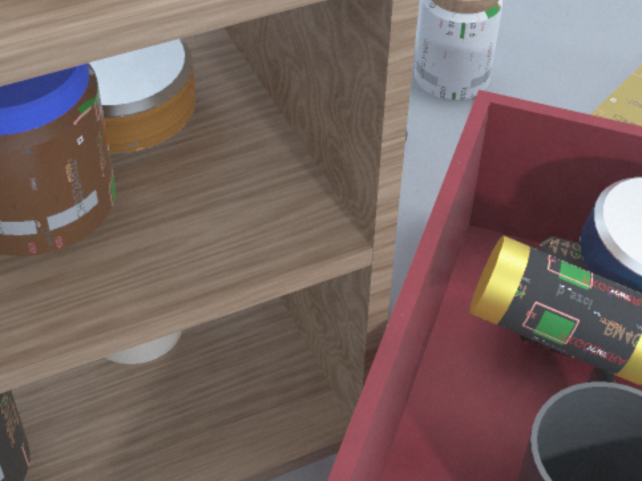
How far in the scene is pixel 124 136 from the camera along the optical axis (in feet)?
1.910

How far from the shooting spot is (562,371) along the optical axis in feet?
2.377

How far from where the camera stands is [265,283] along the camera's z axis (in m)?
0.537

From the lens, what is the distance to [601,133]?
715 mm

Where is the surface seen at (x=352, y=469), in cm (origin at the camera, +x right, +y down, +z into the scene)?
(1.5, 11.1, 53.8)

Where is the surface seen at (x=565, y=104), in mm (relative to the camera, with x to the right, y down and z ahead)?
(201, -112, 912)

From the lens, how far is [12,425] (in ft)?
2.016

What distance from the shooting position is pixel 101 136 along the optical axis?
0.529 m

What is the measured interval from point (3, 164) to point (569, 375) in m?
0.400

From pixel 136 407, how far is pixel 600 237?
11.83 inches

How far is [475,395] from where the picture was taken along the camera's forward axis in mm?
710

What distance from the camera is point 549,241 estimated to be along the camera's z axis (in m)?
0.710

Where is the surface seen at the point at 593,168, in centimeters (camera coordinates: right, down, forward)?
(18.1, -4.8, 73.7)

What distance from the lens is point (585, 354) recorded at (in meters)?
0.597
